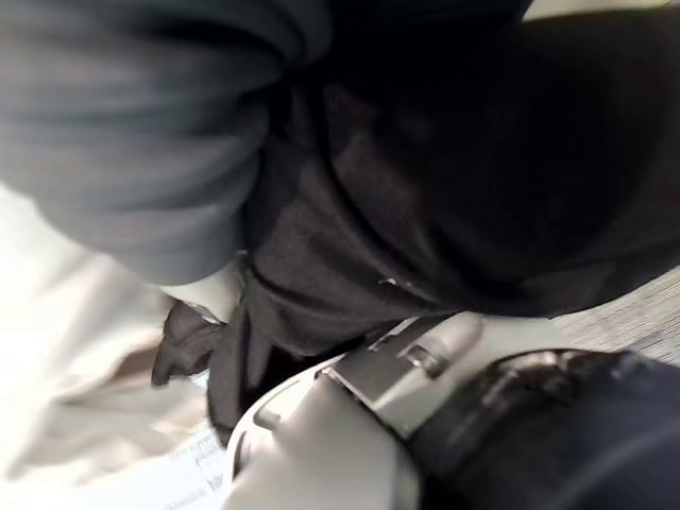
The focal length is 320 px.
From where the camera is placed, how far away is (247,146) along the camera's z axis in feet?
0.23

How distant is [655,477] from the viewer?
0.253 ft

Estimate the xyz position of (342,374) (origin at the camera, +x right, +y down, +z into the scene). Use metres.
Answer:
(0.003, 0.032, 0.095)

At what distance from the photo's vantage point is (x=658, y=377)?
0.299 feet

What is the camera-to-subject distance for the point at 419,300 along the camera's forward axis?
8.5cm

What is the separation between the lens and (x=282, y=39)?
0.06 metres

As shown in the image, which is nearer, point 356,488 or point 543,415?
point 543,415

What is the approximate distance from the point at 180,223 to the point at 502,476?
11.2 centimetres

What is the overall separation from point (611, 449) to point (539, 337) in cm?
3.2

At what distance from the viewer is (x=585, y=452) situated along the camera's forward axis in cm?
8.7

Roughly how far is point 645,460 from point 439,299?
0.06 m

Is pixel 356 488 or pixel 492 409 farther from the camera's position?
pixel 356 488

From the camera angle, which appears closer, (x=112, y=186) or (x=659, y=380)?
(x=112, y=186)

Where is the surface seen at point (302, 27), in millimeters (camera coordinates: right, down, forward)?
(-6, -47, 63)

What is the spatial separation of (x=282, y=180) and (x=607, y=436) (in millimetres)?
112

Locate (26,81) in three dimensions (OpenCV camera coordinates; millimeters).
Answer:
(-46, -28, 47)

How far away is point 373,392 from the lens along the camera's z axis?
3.44 inches

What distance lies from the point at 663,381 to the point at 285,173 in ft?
0.39

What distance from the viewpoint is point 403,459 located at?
0.10 m

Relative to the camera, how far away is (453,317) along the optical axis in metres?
0.09

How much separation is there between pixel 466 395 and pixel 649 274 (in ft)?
0.44
